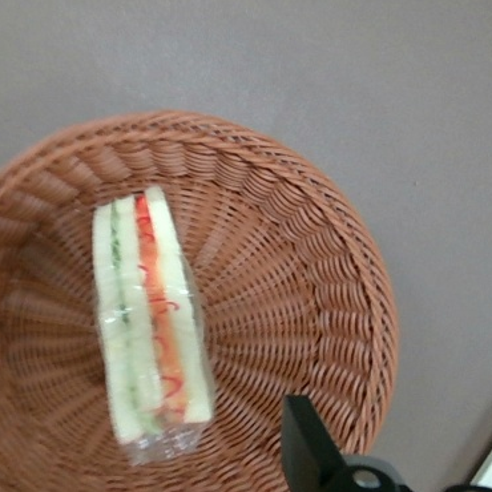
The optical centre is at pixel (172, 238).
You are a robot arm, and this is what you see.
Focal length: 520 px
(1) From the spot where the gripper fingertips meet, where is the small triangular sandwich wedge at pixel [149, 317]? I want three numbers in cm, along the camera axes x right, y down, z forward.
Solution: (0.0, -1.1, 10.9)
